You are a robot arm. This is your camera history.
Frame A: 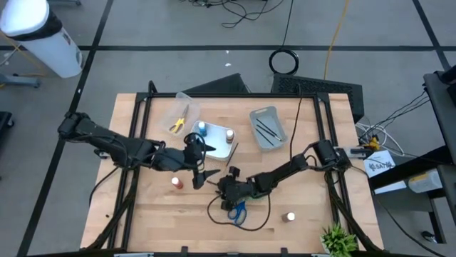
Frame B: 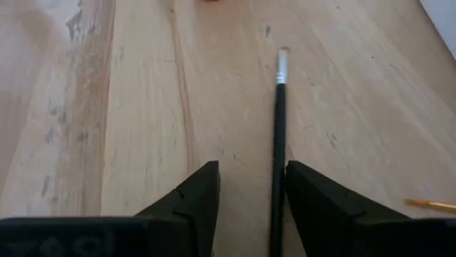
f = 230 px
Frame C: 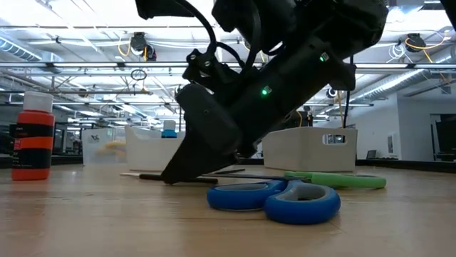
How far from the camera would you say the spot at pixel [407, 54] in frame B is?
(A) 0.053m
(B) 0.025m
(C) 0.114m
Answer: C
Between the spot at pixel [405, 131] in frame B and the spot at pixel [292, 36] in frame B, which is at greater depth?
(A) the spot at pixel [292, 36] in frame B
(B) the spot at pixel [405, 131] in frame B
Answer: A
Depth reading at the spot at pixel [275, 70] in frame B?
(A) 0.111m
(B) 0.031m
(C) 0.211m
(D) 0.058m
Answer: A
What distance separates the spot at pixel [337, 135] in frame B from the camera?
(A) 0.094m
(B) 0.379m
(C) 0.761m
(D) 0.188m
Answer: A
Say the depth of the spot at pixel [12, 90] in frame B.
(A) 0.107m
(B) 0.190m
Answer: A
